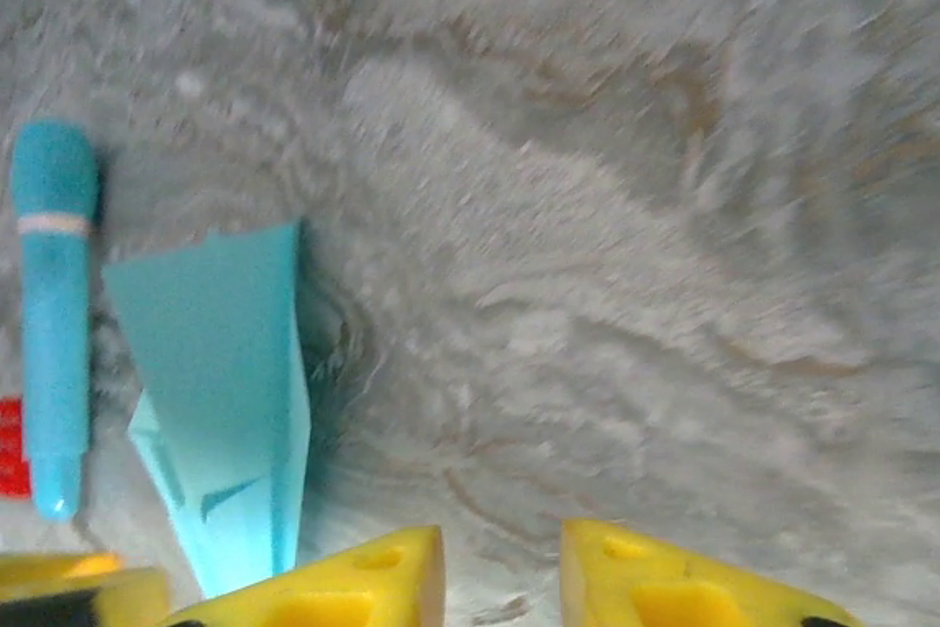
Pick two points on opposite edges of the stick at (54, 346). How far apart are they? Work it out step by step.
Real span ≈ 23.3 cm
Opposite edges: (54, 122), (54, 519)
Apparent span = 519 − 122 = 397 px
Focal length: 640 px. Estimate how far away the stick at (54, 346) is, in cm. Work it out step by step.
Distance from the camera = focal length × real span ÷ apparent span = 640 × 23.3 ÷ 397 = 37.6 cm
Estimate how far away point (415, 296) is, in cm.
24.4
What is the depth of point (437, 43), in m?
0.25
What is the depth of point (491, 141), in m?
0.23
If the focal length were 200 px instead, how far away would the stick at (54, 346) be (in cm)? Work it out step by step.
Distance from the camera = focal length × real span ÷ apparent span = 200 × 23.3 ÷ 397 = 11.7 cm
